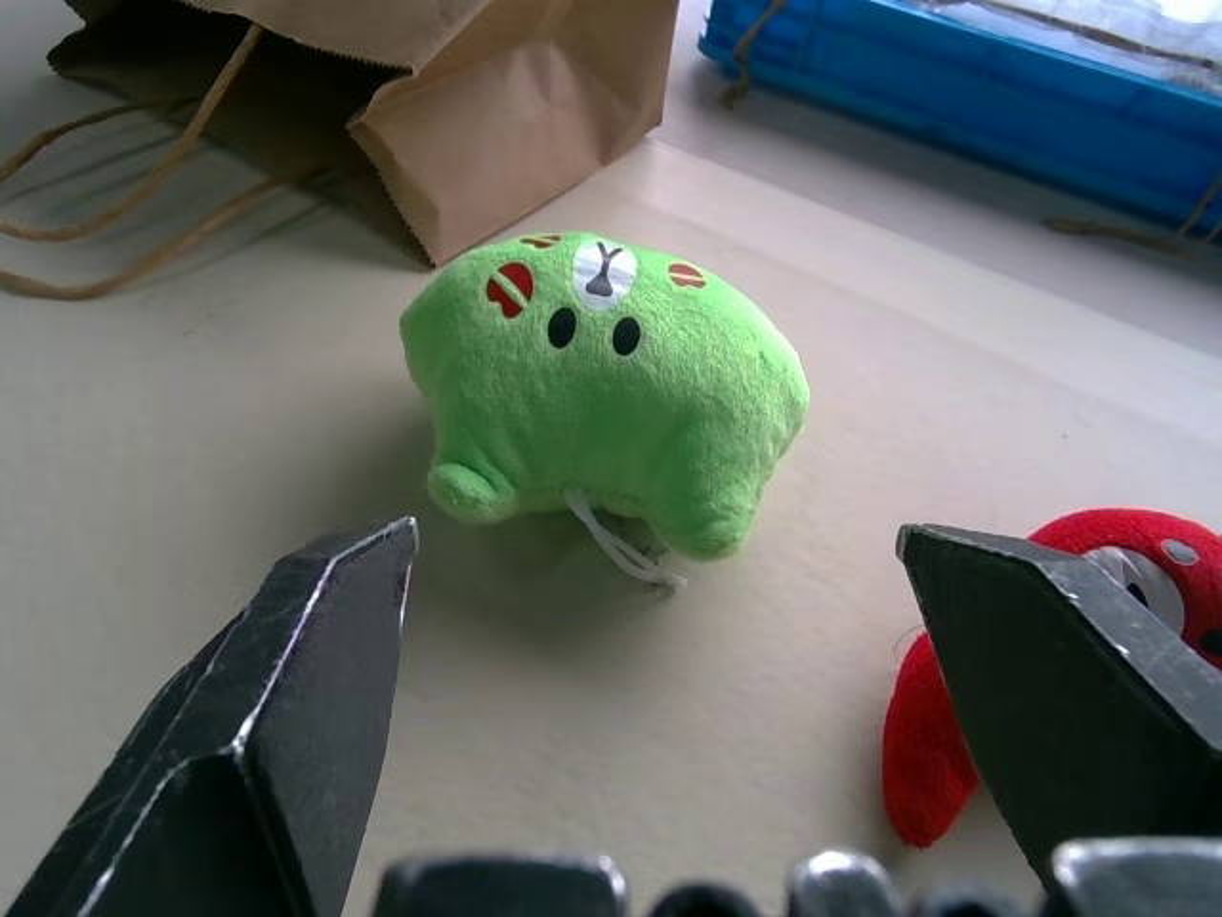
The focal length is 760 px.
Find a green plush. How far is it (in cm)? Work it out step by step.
Pixel: (602, 383)
Edges: (400, 331), (780, 459)
Size in the image = sqrt((780 - 400)**2 + (459 - 331)**2) = 401 px
Actual size ~ 9.8 cm
Distance = focal length * actual size / size in the image = 760 * 9.8 / 401 = 18.6 cm
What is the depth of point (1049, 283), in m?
0.30
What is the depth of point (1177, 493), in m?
0.23
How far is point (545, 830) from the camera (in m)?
0.15
